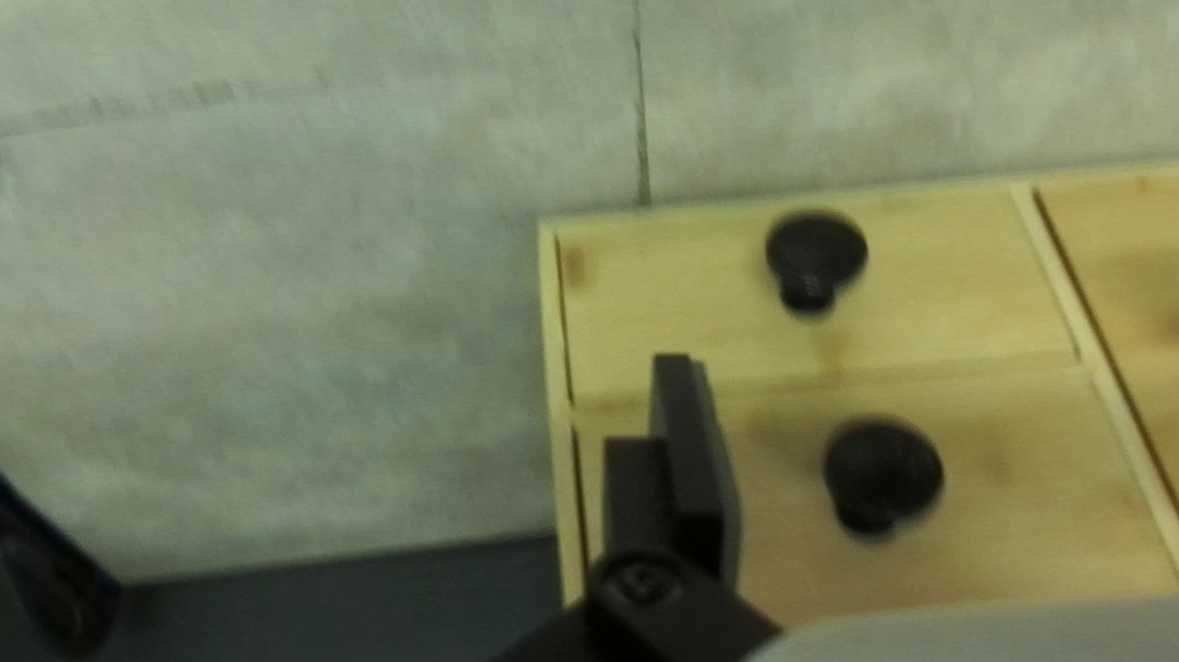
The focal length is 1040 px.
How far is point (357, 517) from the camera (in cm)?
53.0
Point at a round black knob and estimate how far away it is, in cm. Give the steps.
Location: (885, 475)
Opposite edges: (830, 492), (937, 453)
Size in the image = √((937 - 830)² + (492 - 453)²) = 114 px
True size ≈ 3.0 cm
Distance = focal length · true size / size in the image = 1040 · 3.0 / 114 = 27.4 cm
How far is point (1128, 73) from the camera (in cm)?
32.7
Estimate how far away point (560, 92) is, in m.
0.32
